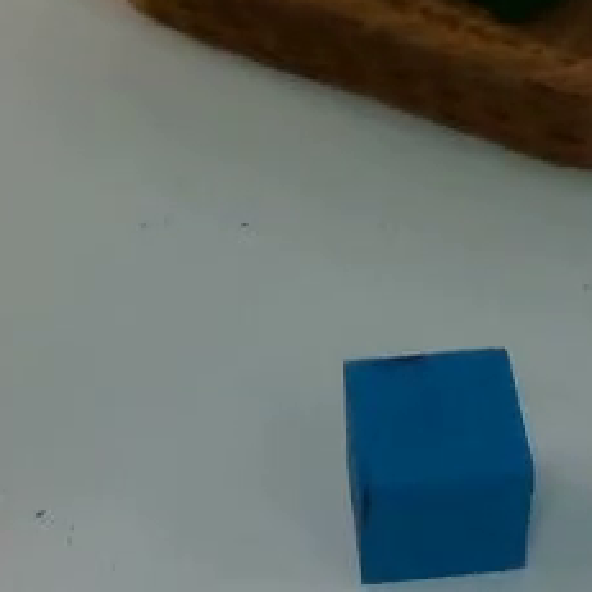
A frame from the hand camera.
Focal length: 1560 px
would the blue cube at (439, 460) be more than 2.2 cm across
(Y/N)
Y

